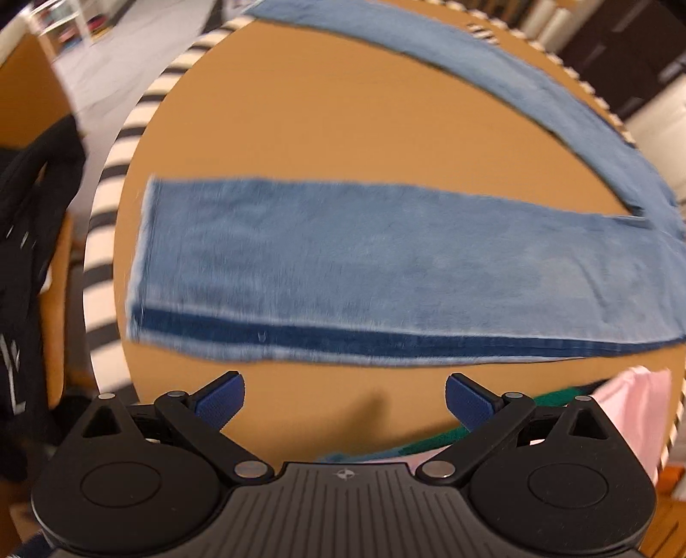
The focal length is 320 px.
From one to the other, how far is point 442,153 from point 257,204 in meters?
0.172

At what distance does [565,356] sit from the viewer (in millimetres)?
257

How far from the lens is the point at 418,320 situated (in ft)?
0.777

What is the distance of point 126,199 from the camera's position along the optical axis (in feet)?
0.704

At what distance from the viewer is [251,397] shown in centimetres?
20.8

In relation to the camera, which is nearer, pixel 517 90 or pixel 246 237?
pixel 246 237

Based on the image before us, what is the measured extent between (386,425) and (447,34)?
1.507 feet

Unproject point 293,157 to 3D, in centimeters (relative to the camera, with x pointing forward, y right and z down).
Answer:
(24.1, -4.5, -11.2)

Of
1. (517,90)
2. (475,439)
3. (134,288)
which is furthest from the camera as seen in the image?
(517,90)

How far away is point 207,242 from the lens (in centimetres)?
21.9

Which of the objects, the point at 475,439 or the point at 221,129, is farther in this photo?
the point at 221,129

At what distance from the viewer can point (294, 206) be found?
0.234 meters

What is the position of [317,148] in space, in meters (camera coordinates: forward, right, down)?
(0.247, -0.026, -0.121)

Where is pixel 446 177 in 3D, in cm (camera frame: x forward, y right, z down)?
(26.4, 8.7, -10.5)

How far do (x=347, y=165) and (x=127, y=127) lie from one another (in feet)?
0.741

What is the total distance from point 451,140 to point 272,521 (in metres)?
0.318

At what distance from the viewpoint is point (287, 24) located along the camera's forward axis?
27.6 centimetres

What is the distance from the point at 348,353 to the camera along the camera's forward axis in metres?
0.223

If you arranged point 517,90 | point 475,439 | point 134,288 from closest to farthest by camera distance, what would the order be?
point 475,439, point 134,288, point 517,90

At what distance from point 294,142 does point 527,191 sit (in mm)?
232

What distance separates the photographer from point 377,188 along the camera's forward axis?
248mm

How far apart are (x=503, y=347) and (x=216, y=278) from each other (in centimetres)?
23.4

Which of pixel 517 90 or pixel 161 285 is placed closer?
pixel 161 285
